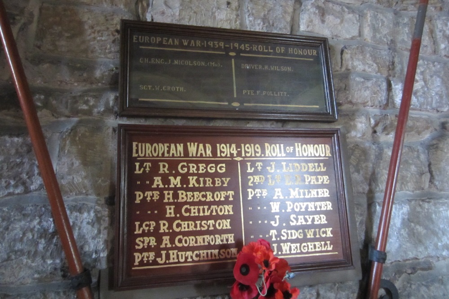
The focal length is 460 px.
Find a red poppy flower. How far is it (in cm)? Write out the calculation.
Location: (246, 269)
Endpoints: (243, 252), (249, 284)
Size in pixels = √((249 − 243)² + (284 − 252)²) = 33 px
Actual size ≈ 8.5 cm
Depth = focal length × actual size / size in pixels = 460 × 8.5 / 33 = 118.5 cm
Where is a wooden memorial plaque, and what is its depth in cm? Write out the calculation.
Location: (229, 201)
Endpoints: (116, 205), (349, 196)
Size in pixels = √((349 − 116)² + (205 − 196)²) = 233 px
Actual size ≈ 69.5 cm
Depth = focal length × actual size / size in pixels = 460 × 69.5 / 233 = 137.2 cm
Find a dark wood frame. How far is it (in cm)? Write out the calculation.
Location: (225, 277)
Endpoints: (116, 203), (353, 218)
Size in pixels = √((353 − 116)² + (218 − 203)²) = 237 px
Actual size ≈ 71.2 cm
Depth = focal length × actual size / size in pixels = 460 × 71.2 / 237 = 138.2 cm
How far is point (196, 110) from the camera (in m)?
1.418
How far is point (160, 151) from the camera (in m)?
1.357
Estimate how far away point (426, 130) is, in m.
1.627
